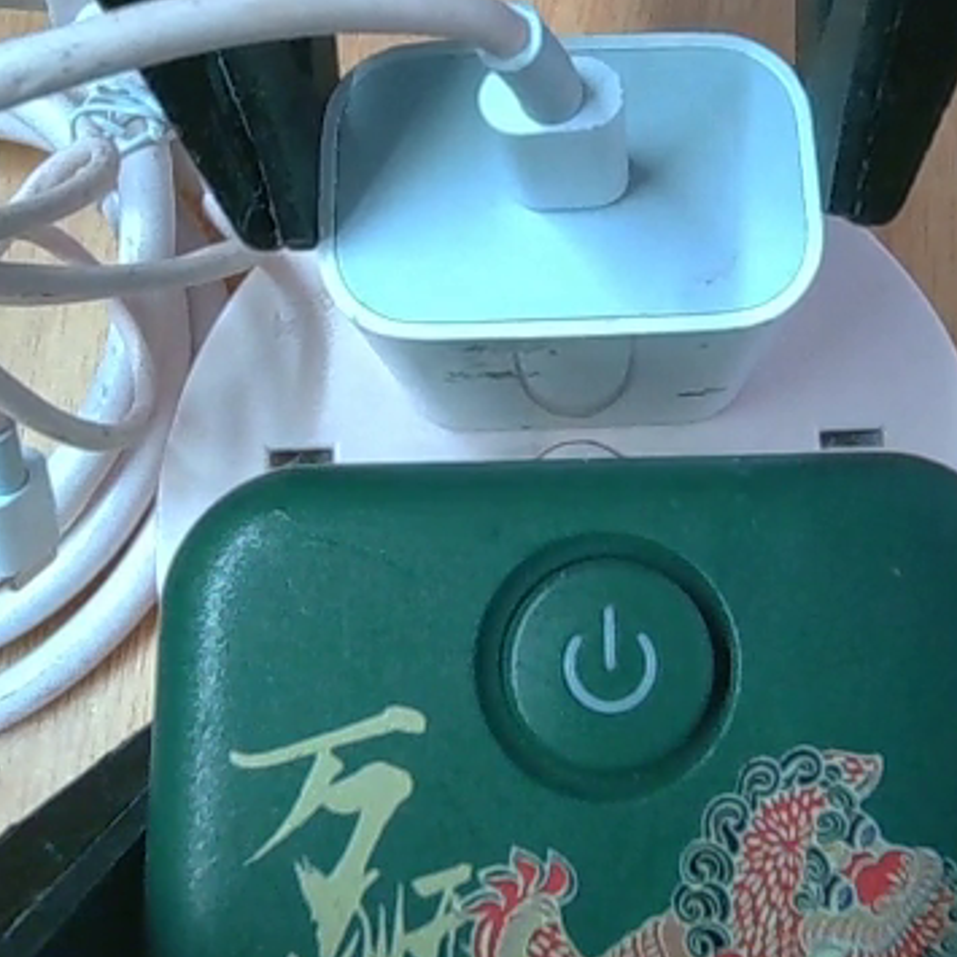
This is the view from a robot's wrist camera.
### Which way is the dark green socket cube from the fingertips, left or right, and how far? Roughly is fine.
Left: 4 mm.

